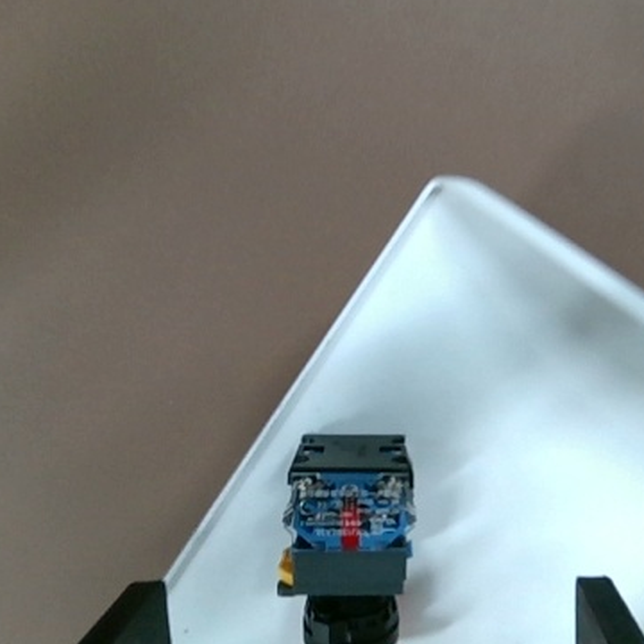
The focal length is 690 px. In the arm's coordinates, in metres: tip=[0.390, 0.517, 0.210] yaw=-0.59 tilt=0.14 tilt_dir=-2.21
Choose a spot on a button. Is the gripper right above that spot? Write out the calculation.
Button: at (351, 560)
Where the gripper would land: (377, 529)
Error right in the picture ≈ -0.007 m
Error up in the picture ≈ -0.009 m
Picture right, in the arm's axes = (cos(yaw), sin(yaw)) = (cos(-0.59), sin(-0.59)) = (0.831, -0.556)
Picture up, in the arm's axes = (-sin(yaw), cos(yaw)) = (0.556, 0.831)
Move = error right × picture right + error up × picture up = -0.007 × (0.831, -0.556) + (-0.009) × (0.556, 0.831) = (-0.011, -0.004) m
Goal = tip + move = (0.390, 0.517) + (-0.011, -0.004) = (0.379, 0.513) m
Length of the move = √((-0.011)² + (-0.004)²) = 0.012 m
Lined up (within 0.02 m)? 0.012 < 0.02, so yes
